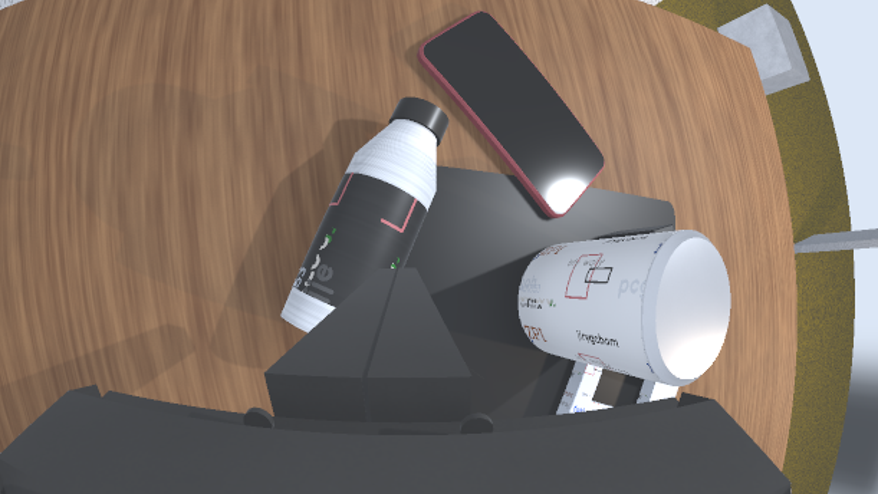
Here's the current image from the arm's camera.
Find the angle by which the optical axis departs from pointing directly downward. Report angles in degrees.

20°.

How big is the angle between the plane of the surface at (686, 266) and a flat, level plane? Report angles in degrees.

0°.

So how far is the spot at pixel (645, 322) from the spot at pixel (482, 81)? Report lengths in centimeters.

17.5 cm.

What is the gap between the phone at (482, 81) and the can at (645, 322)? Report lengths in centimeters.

1.7 cm.

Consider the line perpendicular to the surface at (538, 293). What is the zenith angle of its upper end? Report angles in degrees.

90°.

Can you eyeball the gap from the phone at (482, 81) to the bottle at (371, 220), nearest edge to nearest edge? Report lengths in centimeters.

3.0 cm.

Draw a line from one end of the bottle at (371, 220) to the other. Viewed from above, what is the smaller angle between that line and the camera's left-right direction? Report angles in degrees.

67°.

